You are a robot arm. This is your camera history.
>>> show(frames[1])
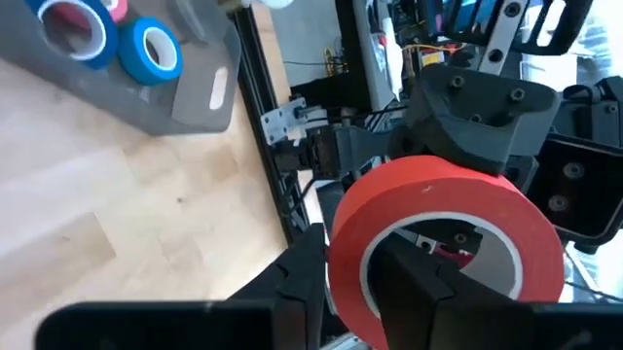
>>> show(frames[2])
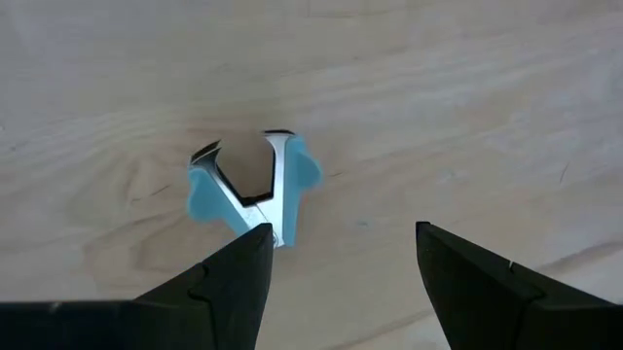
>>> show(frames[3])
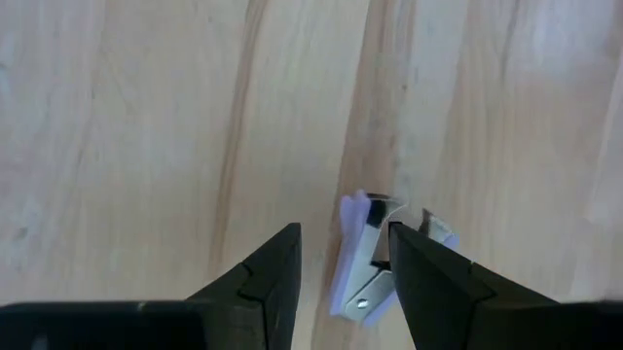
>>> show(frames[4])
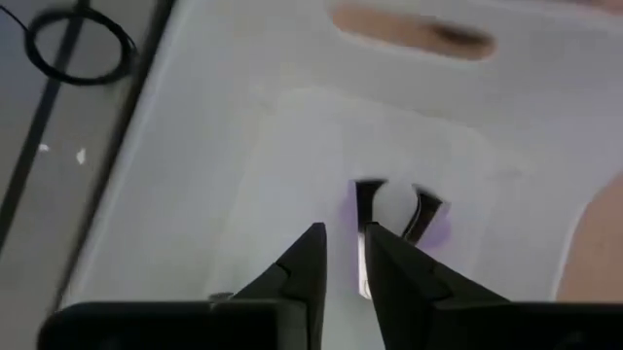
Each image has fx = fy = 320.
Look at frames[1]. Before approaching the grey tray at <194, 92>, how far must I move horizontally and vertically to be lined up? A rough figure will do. The move is 15 centimetres left and 2 centimetres up.
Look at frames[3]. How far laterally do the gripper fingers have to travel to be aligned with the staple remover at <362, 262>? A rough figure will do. Around 1 centimetre right.
